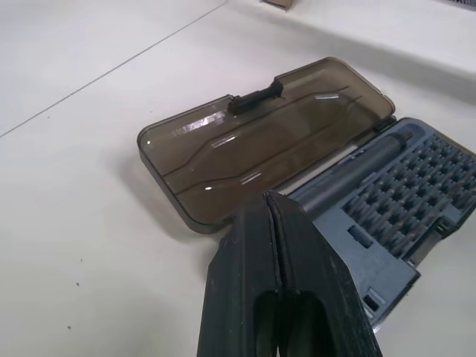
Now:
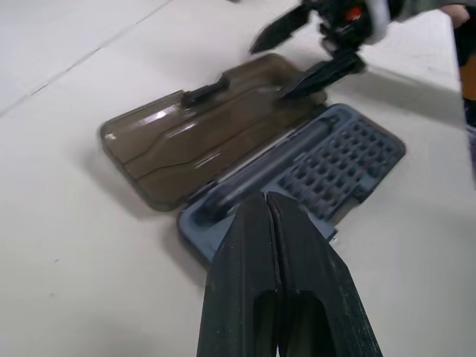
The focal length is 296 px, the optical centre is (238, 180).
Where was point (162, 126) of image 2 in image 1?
[207, 134]
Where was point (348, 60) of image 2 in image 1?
moved
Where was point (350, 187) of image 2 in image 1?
[432, 218]
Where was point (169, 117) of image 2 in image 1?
[215, 125]
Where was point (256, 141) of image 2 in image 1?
[314, 156]
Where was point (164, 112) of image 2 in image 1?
[210, 119]
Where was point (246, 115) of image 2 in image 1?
[301, 126]
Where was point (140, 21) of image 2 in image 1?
[187, 25]
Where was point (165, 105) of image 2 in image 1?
[211, 111]
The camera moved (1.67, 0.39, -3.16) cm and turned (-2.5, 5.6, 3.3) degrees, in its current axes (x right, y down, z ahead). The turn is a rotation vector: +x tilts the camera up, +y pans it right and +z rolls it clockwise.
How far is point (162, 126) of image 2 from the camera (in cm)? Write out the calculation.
In image 1: (207, 134)
Lens distortion: small
Without the rotation = (207, 134) rotated by (2.5, -5.6, -3.3) degrees = (174, 123)
Parallax in x = 174 - 162 = 12 px
Pixels from centre = 174 - 238 = -64 px
Depth = (focal length × move right - pixels from centre × move ahead) / parallax = (296 × 1.67 - (-64) × (-3.16)) / 12 = (494.32 - 202.24) / 12 = 292.08 / 12 = 24.3 cm
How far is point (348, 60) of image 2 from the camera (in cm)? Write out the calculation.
In image 1: it moved, so can't triangulate
Estimated depth ≈ 26.2 cm
